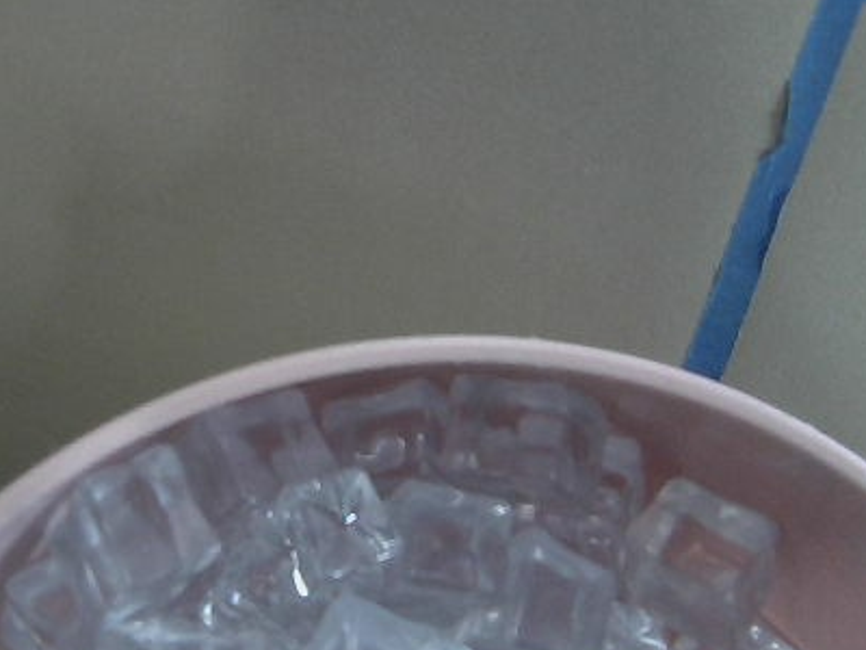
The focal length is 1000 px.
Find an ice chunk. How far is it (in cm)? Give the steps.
Location: (137, 529)
Edges: (75, 564), (195, 504)
Apparent span = √((195 - 75)² + (564 - 504)²) = 134 px
True span ≈ 2.3 cm
Depth = focal length · true span / apparent span = 1000 · 2.3 / 134 = 17.2 cm
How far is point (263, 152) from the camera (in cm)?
22.9
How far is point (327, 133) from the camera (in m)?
0.229
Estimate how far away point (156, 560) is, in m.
0.175
